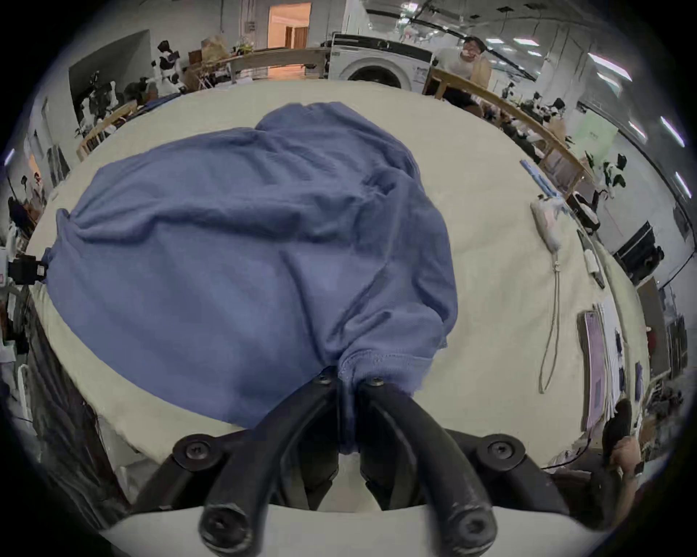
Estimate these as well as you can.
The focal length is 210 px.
camera depth of the surface at (325,234) (mm): 149
the surface at (223,208) camera range (mm): 143
greater camera distance (the surface at (372,223), the surface at (412,148)): surface at (412,148)
